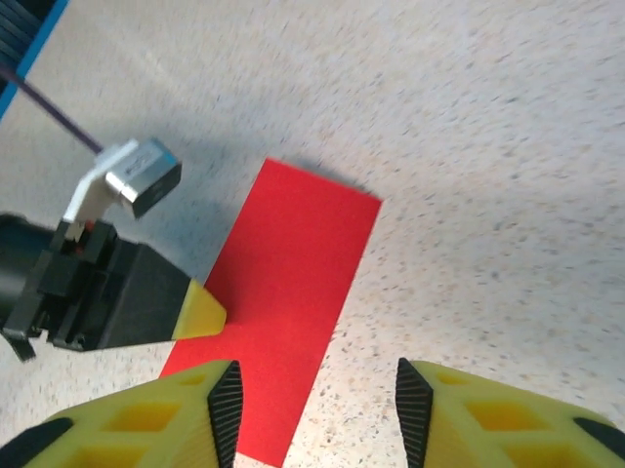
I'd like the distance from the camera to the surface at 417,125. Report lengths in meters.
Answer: 0.290 meters, roughly.
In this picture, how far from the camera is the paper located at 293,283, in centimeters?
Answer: I'd estimate 27.6 centimeters.
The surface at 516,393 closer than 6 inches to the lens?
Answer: yes
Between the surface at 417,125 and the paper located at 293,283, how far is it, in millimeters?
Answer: About 151 millimeters.
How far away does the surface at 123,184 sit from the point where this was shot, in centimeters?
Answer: Maybe 22.6 centimeters.
